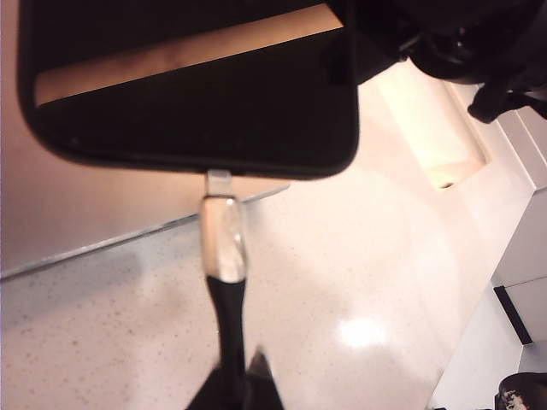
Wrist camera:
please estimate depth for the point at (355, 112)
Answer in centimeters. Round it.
10 cm

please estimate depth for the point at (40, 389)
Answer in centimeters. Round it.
15 cm

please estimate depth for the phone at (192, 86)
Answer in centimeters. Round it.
9 cm

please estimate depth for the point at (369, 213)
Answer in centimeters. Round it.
38 cm

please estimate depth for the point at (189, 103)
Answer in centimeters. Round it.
8 cm

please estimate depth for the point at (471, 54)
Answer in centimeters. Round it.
14 cm

